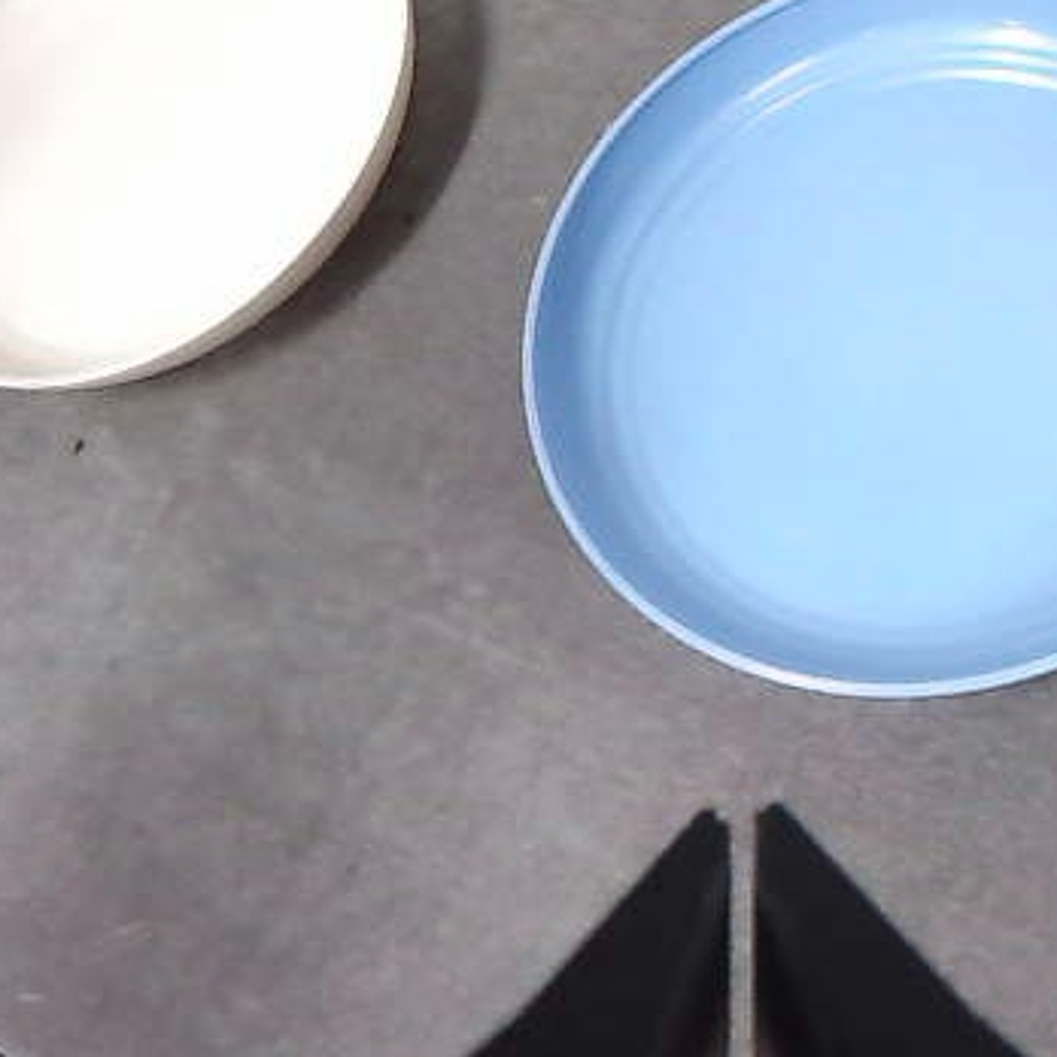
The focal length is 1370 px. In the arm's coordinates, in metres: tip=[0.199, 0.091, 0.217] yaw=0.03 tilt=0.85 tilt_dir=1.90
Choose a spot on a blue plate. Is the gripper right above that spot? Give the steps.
Blue plate: pixel (943, 317)
Where the gripper would land: (1023, 1028)
Offset right in the picture ≈ -0.004 m
Offset up in the picture ≈ 0.171 m
Picture right, in the arm's axes = (cos(yaw), sin(yaw)) = (cos(0.03), sin(0.03)) = (1.000, 0.030)
Picture up, in the arm's axes = (-sin(yaw), cos(yaw)) = (-0.030, 1.000)
Move = offset right × picture right + offset up × picture up = -0.004 × (1.000, 0.030) + 0.171 × (-0.030, 1.000) = (-0.009, 0.171) m
Target = tip + move = (0.199, 0.091) + (-0.009, 0.171) = (0.190, 0.262) m
Length of the move = √((-0.009)² + 0.171²) = 0.171 m
Lined up (within 0.02 m)? 0.171 ≥ 0.02, so no
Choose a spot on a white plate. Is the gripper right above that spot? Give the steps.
White plate: pixel (135, 104)
Where the gripper would land: (1023, 1028)
Offset right in the picture ≈ -0.261 m
Offset up in the picture ≈ 0.289 m
Picture right, in the arm's axes = (cos(yaw), sin(yaw)) = (cos(0.03), sin(0.03)) = (1.000, 0.030)
Picture up, in the arm's axes = (-sin(yaw), cos(yaw)) = (-0.030, 1.000)
Move = offset right × picture right + offset up × picture up = -0.261 × (1.000, 0.030) + 0.289 × (-0.030, 1.000) = (-0.270, 0.281) m
Target = tip + move = (0.199, 0.091) + (-0.270, 0.281) = (-0.071, 0.372) m
Length of the move = √((-0.270)² + 0.281²) = 0.390 m
Lined up (within 0.02 m)? 0.390 ≥ 0.02, so no
